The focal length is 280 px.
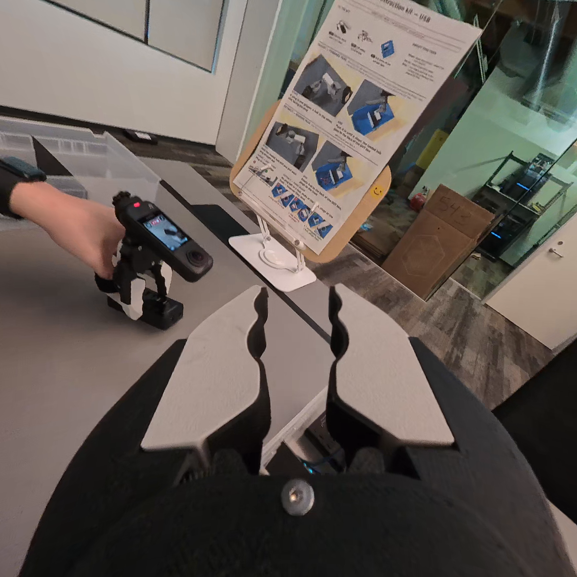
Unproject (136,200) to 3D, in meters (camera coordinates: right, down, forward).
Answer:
(-0.180, -0.102, 0.347)

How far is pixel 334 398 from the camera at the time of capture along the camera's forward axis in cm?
7.1

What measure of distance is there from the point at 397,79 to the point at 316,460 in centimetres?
65.2

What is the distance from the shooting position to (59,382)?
13.72 inches

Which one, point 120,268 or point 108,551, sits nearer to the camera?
point 108,551

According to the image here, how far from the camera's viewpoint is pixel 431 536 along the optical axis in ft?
0.136

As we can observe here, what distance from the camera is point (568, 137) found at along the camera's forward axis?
4.619 m

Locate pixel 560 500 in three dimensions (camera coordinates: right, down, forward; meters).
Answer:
(0.686, 0.537, 0.629)

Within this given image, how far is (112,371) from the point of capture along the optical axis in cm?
38.3

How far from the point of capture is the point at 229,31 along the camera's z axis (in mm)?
3003

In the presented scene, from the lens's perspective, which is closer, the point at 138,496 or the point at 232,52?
the point at 138,496

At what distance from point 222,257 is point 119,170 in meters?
0.318

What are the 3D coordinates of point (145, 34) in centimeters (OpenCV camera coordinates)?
(-122.5, -218.9, 261.4)

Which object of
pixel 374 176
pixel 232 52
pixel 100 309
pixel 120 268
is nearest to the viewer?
pixel 120 268

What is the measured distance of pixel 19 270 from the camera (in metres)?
0.446

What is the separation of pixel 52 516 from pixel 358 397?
67 mm

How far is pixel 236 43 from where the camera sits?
3.122m

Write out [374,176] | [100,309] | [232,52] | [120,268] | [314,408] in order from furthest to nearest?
1. [232,52]
2. [374,176]
3. [100,309]
4. [314,408]
5. [120,268]

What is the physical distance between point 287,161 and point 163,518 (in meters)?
0.653

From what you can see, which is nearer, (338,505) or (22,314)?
(338,505)

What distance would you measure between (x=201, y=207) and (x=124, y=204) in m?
0.514

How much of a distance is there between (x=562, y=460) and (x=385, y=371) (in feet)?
3.074

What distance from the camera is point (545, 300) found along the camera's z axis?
3124 millimetres
